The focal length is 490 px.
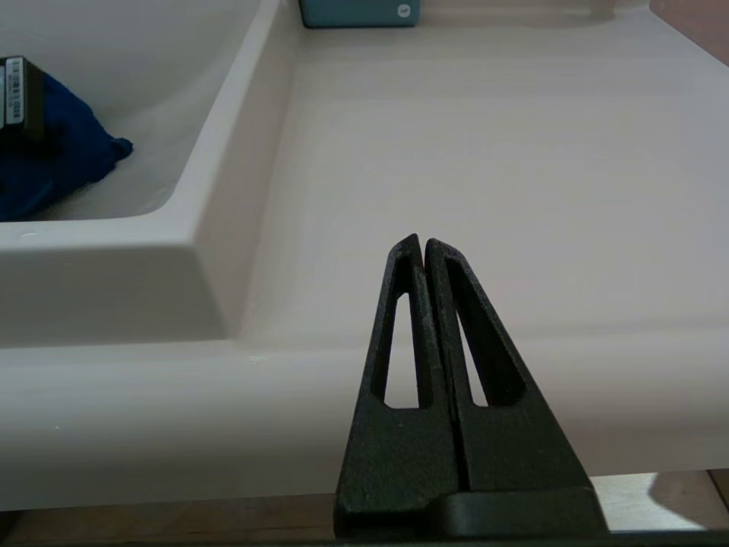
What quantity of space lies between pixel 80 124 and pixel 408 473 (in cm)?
37.6

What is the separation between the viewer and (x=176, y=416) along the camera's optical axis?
189 millimetres

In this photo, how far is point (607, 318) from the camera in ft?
0.707

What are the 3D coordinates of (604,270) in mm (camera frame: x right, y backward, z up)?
(119, -236, 1)

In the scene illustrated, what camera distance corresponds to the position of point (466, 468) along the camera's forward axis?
0.227 feet

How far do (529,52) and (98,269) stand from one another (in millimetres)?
394

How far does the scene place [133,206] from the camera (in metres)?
0.358

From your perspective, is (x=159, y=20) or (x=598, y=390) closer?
(x=598, y=390)

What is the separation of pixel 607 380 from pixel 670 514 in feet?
2.840

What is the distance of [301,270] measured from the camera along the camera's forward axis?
0.804 ft

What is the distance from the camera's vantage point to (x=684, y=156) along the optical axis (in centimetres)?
30.2

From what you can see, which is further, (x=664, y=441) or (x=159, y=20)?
(x=159, y=20)

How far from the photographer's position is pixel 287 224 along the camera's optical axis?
271 millimetres

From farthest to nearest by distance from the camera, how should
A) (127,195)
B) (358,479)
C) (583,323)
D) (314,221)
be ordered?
(127,195), (314,221), (583,323), (358,479)

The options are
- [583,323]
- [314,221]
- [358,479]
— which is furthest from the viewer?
[314,221]

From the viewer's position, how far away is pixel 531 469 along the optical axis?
68mm

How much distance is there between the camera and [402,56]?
0.426 metres

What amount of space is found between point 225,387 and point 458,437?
0.136 metres

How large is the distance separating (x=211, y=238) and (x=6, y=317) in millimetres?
85

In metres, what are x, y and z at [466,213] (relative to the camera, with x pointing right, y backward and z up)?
(0.057, -0.271, 0.033)

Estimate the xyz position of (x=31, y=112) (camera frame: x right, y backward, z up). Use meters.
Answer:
(-0.208, -0.316, 0.100)

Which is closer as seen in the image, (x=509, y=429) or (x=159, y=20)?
(x=509, y=429)

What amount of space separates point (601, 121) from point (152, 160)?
1.111 feet
